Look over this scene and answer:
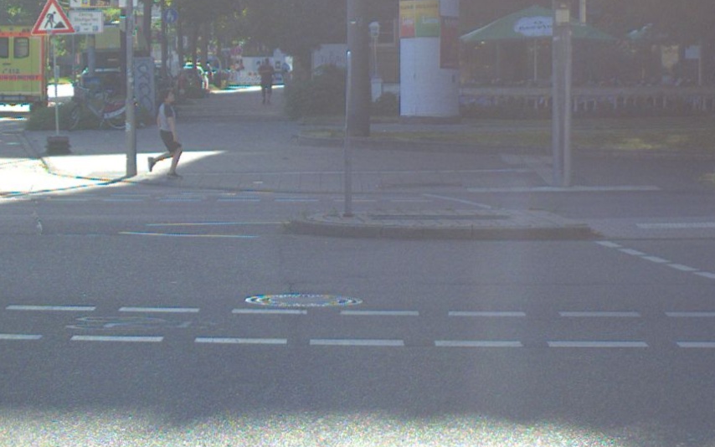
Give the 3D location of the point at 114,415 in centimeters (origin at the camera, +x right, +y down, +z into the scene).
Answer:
(-110, 86, 1297)

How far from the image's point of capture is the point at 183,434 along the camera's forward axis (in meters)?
12.5

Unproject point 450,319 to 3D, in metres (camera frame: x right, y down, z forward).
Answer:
(0.58, 0.60, 18.02)

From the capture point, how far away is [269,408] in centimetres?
1344

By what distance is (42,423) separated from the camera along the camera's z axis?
1274cm

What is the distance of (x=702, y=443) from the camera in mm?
12394

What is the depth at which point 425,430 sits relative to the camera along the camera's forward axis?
12685 mm

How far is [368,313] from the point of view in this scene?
18.3 meters

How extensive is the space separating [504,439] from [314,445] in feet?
2.84

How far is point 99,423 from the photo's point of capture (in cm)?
1285

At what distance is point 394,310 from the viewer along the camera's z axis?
18.6 m

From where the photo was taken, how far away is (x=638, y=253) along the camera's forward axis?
22999 mm

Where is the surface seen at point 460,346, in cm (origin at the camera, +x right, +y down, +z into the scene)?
(59, 70, 1646)
